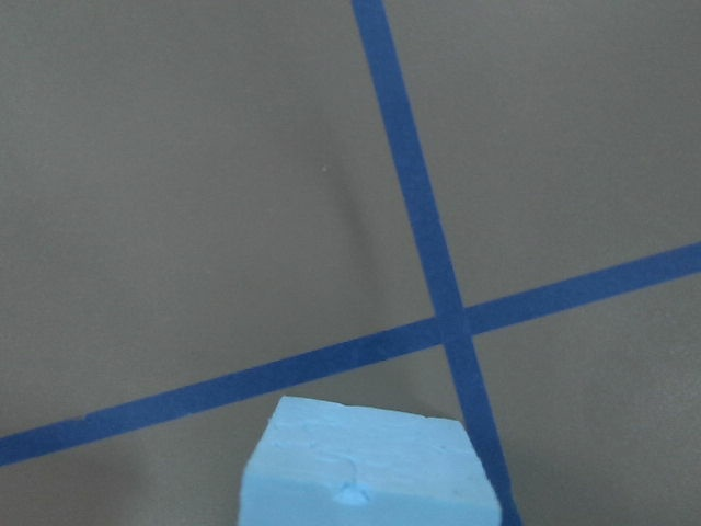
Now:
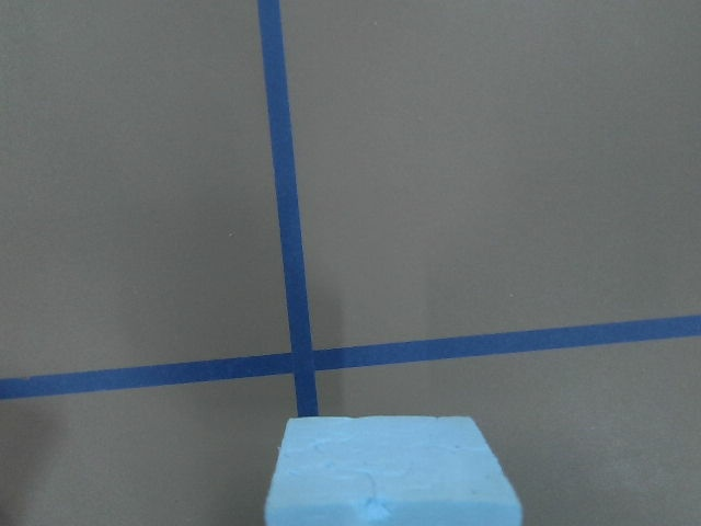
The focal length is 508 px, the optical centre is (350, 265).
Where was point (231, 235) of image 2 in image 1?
[323, 170]
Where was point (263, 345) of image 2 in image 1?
[393, 314]
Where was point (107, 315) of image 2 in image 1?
[175, 311]
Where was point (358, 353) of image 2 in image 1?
[526, 301]
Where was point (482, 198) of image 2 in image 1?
[661, 54]
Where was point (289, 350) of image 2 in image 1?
[430, 314]
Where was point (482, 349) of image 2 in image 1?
[695, 263]
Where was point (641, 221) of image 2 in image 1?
out of view
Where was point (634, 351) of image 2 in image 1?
out of view
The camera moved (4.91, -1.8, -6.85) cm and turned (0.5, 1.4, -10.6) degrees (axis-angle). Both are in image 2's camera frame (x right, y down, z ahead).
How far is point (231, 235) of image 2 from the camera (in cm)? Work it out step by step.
Match in image 1: (323, 170)
Lens distortion: small
Without the rotation = (323, 170) rotated by (-0.5, -1.4, 10.6) degrees = (328, 170)
Disparity in x = 328 − 231 = 97 px
Pixels from centre = 328 − 350 = -22 px
Depth = (focal length × move right − pixels from centre × move ahead) ÷ disparity = (508 × 4.91 − (-22) × (-6.85)) ÷ 97 = (2494.28 − 150.7) ÷ 97 = 2343.58 ÷ 97 = 24.2 cm
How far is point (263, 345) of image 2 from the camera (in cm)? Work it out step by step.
Match in image 1: (393, 314)
Lens distortion: small
Without the rotation = (393, 314) rotated by (-0.5, -1.4, 10.6) degrees = (370, 324)
Disparity in x = 370 − 263 = 107 px
Pixels from centre = 370 − 350 = 20 px
Depth = (focal length × move right − pixels from centre × move ahead) ÷ disparity = (508 × 4.91 − 20 × (-6.85)) ÷ 107 = (2494.28 − (-137)) ÷ 107 = 2631.28 ÷ 107 = 24.6 cm
